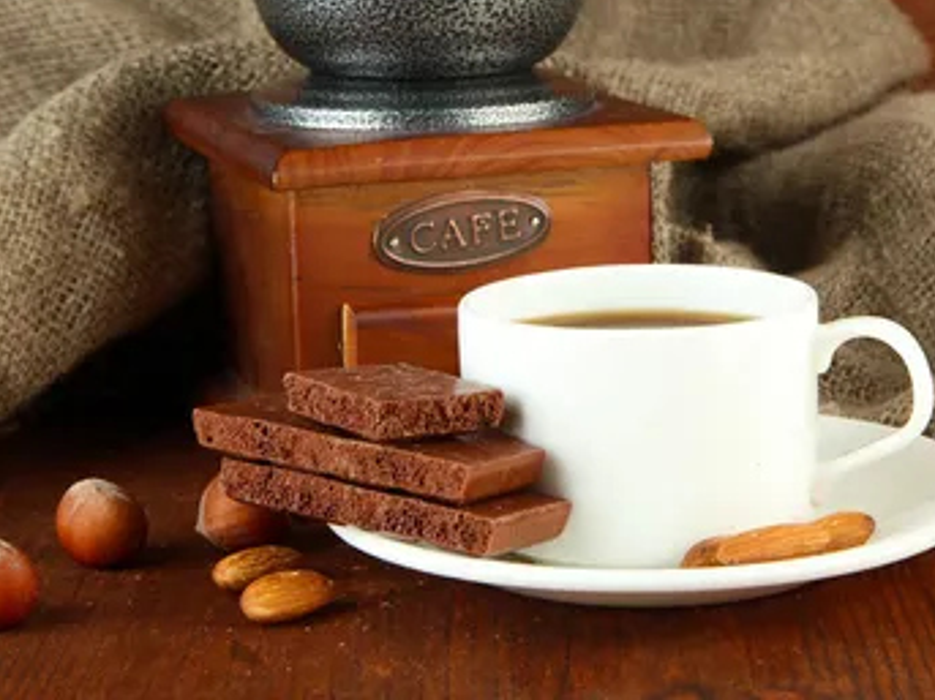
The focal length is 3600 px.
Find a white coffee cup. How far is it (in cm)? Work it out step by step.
Pixel: (671, 401)
Edge pixels: (459, 369), (928, 423)
Apparent size = √((928 - 459)² + (423 - 369)²) = 472 px
Physical size ≈ 10.2 cm
Distance from the camera = focal length × physical size / apparent size = 3600 × 10.2 / 472 = 77.8 cm
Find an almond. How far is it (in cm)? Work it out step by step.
Pixel: (783, 540)
Edge pixels: (682, 562), (873, 527)
Apparent size = √((873 - 682)² + (562 - 527)²) = 194 px
Physical size ≈ 4.2 cm
Distance from the camera = focal length × physical size / apparent size = 3600 × 4.2 / 194 = 77.9 cm
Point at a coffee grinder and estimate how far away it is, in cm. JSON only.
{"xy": [393, 99], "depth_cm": 91.6}
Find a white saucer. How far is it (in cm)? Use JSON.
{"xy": [879, 488], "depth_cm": 82.1}
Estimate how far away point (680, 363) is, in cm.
77.1
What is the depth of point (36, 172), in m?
0.96
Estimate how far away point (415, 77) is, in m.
0.92
